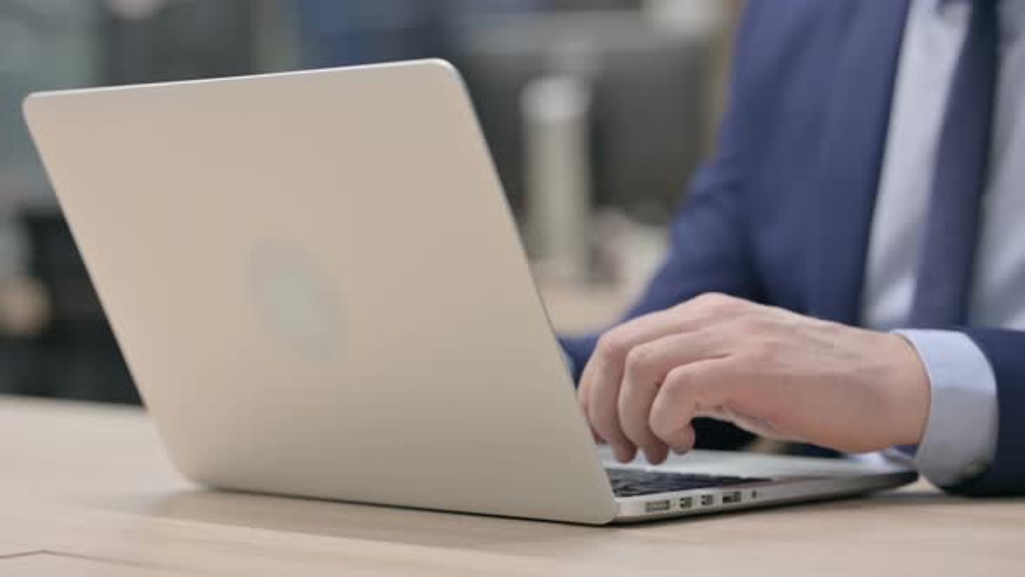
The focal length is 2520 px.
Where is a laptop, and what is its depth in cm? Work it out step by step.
Location: (351, 305)
Opposite edges: (25, 103), (893, 485)
Size in pixels = sqrt((893 - 25)**2 + (485 - 103)**2) = 948 px
True size ~ 39.1 cm
Depth = focal length * true size / size in pixels = 2520 * 39.1 / 948 = 103.9 cm
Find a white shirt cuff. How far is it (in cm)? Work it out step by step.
Location: (956, 407)
Opposite edges: (951, 331), (959, 482)
Size in pixels = sqrt((959 - 951)**2 + (482 - 331)**2) = 151 px
True size ~ 6.6 cm
Depth = focal length * true size / size in pixels = 2520 * 6.6 / 151 = 110.1 cm
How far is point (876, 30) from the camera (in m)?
1.397
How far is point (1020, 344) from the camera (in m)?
1.113
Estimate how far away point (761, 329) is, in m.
1.082
